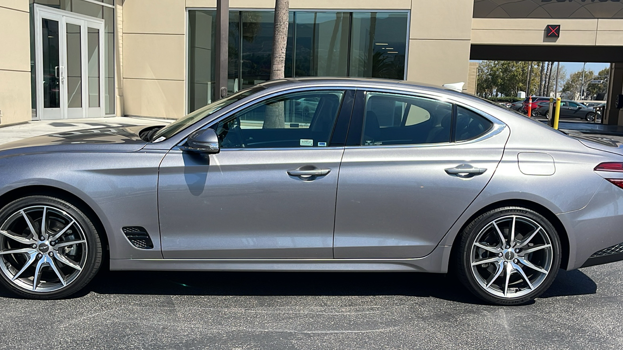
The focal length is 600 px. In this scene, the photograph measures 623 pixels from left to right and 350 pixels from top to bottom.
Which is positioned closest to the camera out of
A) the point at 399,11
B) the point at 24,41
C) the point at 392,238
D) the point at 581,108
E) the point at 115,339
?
the point at 115,339

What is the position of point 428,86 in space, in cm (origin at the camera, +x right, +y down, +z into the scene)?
(86, -65, 445)

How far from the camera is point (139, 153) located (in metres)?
4.03

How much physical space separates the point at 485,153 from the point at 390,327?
1383 millimetres

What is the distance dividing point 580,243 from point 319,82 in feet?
7.12

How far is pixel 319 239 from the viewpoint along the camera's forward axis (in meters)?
4.10

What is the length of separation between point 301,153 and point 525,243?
1.70 meters

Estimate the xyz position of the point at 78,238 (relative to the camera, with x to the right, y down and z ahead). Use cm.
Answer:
(-160, 43, 406)

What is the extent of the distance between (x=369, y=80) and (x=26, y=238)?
2664 mm

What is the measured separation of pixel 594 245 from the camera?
430 cm

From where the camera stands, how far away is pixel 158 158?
4.01 meters

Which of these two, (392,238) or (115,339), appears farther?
(392,238)

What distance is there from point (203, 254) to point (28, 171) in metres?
1.27

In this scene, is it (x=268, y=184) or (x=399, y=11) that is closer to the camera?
(x=268, y=184)

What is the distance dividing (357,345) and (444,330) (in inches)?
25.2

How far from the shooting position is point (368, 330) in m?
3.82

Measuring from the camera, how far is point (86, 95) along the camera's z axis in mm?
17841

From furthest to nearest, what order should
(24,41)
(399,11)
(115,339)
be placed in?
(399,11) > (24,41) > (115,339)

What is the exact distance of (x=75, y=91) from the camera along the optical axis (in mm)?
17369

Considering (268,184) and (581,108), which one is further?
(581,108)

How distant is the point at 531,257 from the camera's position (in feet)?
14.2

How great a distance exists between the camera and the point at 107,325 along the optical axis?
3730 millimetres

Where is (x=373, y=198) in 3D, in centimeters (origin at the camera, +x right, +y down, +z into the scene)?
(42, 16, 406)
